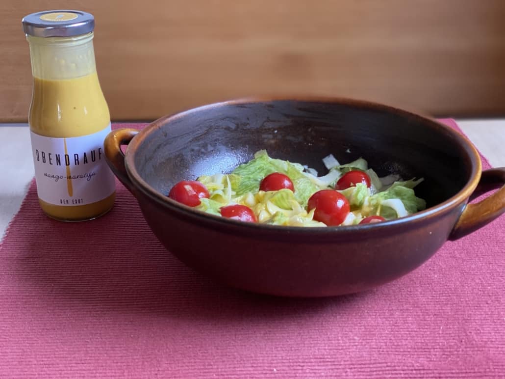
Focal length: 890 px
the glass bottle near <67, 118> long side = 13.9 centimeters.
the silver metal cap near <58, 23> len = 4.5 centimeters.
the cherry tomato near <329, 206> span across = 2.6 centimeters.
